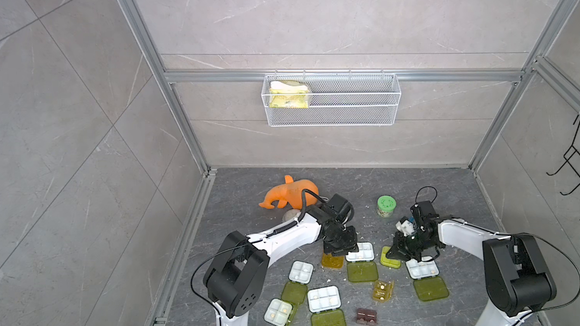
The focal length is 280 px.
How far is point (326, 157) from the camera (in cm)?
123.0
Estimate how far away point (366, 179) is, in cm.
119.4
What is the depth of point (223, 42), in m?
0.865
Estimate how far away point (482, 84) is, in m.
0.982
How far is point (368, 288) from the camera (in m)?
0.895
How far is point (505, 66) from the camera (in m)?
0.928
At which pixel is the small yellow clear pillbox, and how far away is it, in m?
(383, 289), 0.887 m
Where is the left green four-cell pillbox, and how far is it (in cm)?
(299, 274), 91.1 cm
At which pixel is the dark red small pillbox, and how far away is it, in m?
(365, 316), 0.837 m
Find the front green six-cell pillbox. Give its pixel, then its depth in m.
(328, 319), 0.835 m
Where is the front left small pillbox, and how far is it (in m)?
(277, 311), 0.833 m
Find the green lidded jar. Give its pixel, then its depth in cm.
(385, 205), 104.3 cm
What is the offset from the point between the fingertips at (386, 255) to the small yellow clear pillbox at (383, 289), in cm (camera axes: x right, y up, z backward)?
-2.1, -9.4, 5.2
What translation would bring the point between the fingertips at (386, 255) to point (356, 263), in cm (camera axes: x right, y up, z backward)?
-9.8, -2.8, -0.2
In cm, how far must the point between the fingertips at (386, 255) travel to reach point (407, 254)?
10.4
